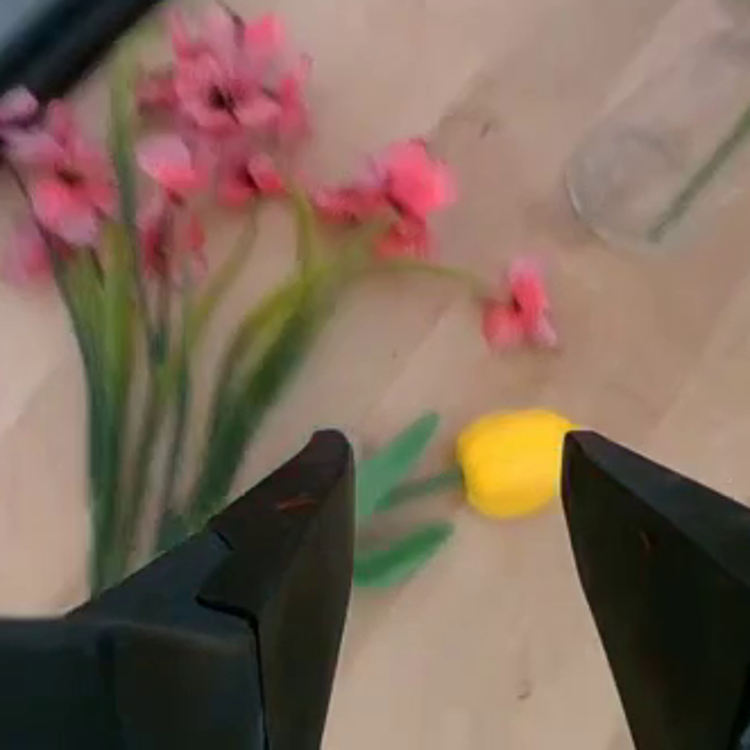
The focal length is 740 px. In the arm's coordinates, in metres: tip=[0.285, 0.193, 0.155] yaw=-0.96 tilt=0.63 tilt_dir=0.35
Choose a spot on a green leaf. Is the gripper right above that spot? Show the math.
Green leaf: at (386, 565)
Where the gripper would land: (344, 516)
Offset right in the picture ≈ 0.015 m
Offset up in the picture ≈ -0.017 m
Picture right, in the arm's axes = (cos(yaw), sin(yaw)) = (cos(-0.96), sin(-0.96)) = (0.574, -0.819)
Picture up, in the arm's axes = (-sin(yaw), cos(yaw)) = (0.819, 0.574)
Move = offset right × picture right + offset up × picture up = 0.015 × (0.574, -0.819) + (-0.017) × (0.819, 0.574) = (-0.005, -0.022) m
Goal = tip + move = (0.285, 0.193) + (-0.005, -0.022) = (0.280, 0.171) m
Distance to move = √((-0.005)² + (-0.022)²) = 0.023 m
Lined up (within 0.02 m)? 0.023 ≥ 0.02, so no
